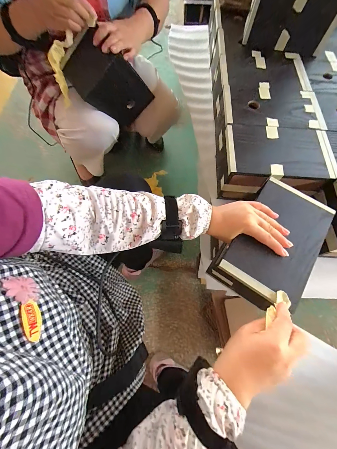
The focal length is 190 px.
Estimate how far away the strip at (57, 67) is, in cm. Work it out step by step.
Edges: (69, 30), (66, 106)
Real size: about 18.7 cm
Size in the image = sqrt((69 - 66)^2 + (106 - 30)^2) = 76 px
Depth = focal length * real size / size in the image = 190 * 18.7 / 76 = 46.8 cm
